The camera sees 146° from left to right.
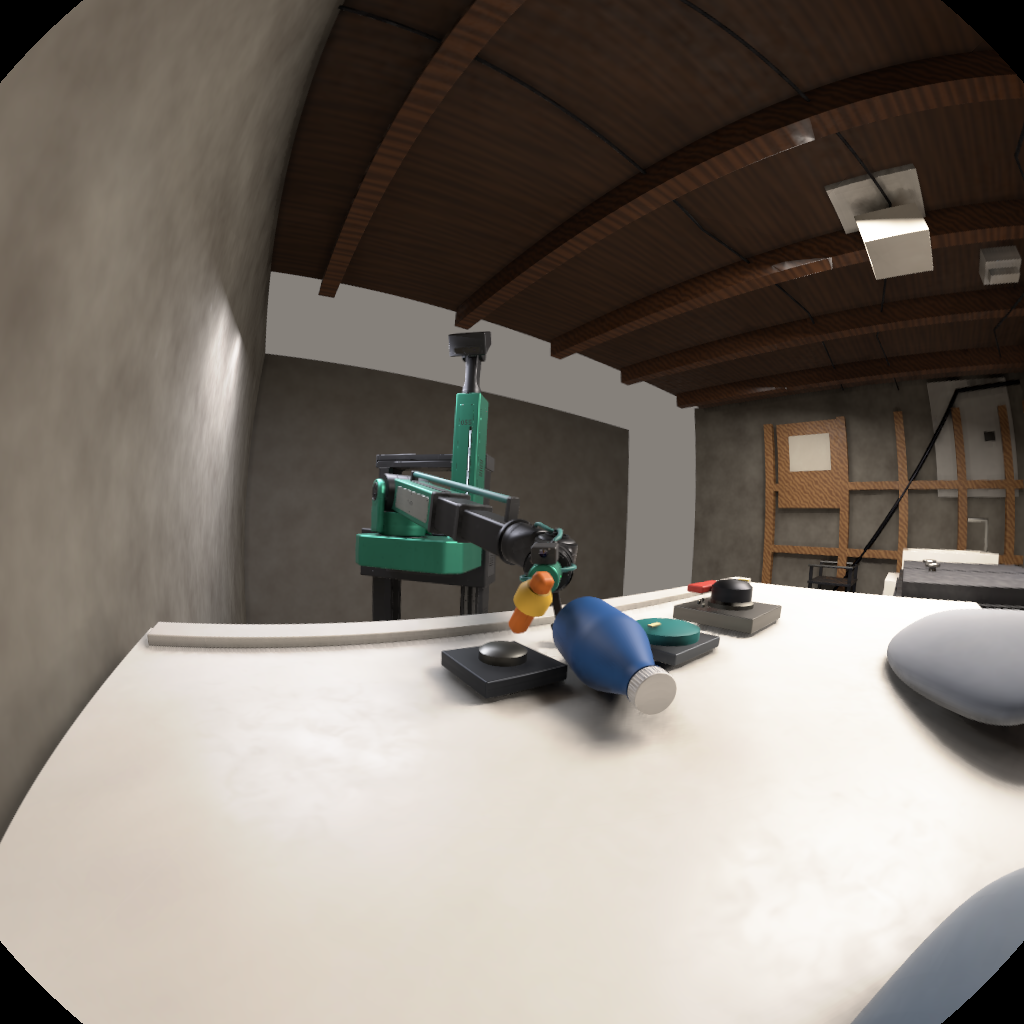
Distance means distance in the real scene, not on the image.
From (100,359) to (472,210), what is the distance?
170.7cm

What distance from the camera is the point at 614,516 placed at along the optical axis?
17.960 feet

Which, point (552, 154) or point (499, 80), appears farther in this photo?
point (552, 154)

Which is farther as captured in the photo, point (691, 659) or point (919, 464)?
point (919, 464)

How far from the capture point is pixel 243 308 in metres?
1.23

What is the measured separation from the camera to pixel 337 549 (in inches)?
135.25

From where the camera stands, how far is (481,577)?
128.6 centimetres

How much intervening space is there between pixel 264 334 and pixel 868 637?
356.4cm

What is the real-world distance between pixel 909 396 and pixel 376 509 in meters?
4.20

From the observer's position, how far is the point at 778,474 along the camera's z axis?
3.36 m

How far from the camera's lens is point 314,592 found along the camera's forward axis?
3.31 m

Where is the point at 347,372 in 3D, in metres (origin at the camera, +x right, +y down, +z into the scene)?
(-1.558, -1.321, 3.443)

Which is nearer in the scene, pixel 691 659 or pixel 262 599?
pixel 691 659

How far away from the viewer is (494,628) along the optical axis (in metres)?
0.59

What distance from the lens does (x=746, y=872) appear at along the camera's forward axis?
118mm

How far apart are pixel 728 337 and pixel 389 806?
10.208 ft

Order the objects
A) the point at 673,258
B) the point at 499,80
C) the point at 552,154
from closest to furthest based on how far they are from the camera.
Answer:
the point at 499,80 < the point at 552,154 < the point at 673,258

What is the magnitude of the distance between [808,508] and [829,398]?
3.610ft

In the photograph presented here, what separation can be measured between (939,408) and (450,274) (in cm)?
403.1

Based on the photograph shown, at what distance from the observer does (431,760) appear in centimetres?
24.2

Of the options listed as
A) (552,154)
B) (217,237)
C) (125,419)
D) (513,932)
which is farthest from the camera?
(552,154)

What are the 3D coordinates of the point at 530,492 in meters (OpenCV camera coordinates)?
(0.214, -0.226, 4.653)

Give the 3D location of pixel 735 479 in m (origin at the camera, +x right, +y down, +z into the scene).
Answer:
(2.388, -0.347, 3.843)
